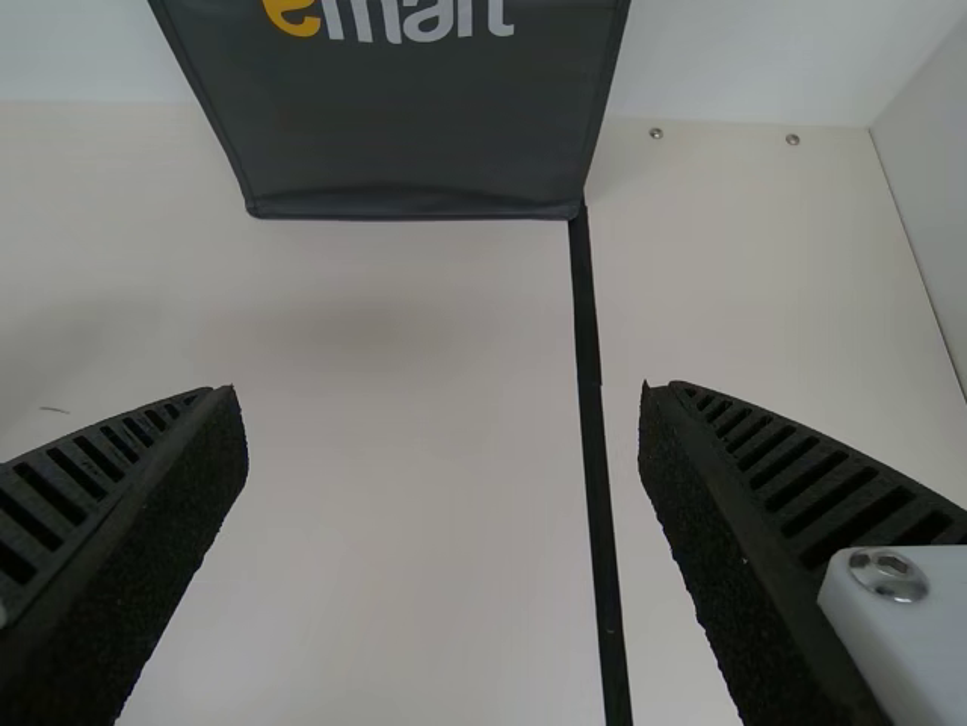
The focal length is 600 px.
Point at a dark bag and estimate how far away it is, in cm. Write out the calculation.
Location: (354, 109)
Endpoints: (204, 109), (603, 109)
Size in pixels = 603 − 204 = 399 px
Physical size ≈ 28.9 cm
Distance from the camera = focal length × physical size ÷ size in pixels = 600 × 28.9 ÷ 399 = 43.5 cm
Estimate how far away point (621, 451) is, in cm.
44.9
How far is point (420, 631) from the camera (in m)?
0.390
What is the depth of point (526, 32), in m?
0.365
